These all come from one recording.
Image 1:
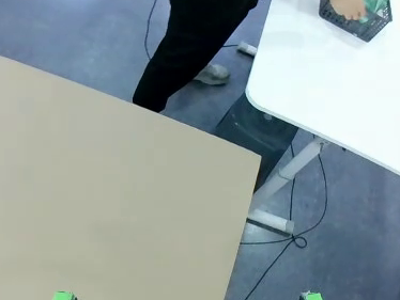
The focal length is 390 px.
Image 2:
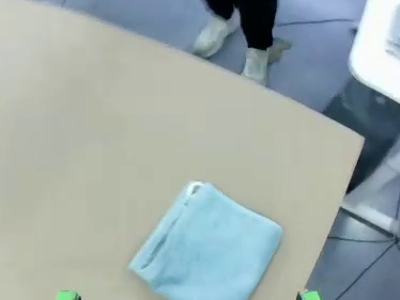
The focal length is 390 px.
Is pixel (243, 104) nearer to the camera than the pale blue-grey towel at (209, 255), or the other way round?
the pale blue-grey towel at (209, 255)
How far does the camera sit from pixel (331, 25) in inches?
76.6 inches
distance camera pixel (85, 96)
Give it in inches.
28.3 inches
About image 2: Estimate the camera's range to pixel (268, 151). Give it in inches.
26.7 inches
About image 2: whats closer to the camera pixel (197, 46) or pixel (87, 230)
pixel (87, 230)
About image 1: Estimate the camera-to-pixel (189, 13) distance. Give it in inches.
44.5 inches
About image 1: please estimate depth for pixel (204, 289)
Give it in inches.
27.6 inches
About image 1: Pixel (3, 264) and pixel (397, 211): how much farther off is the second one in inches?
54.7 inches
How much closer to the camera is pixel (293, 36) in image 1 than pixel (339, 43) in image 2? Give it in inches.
31.3 inches
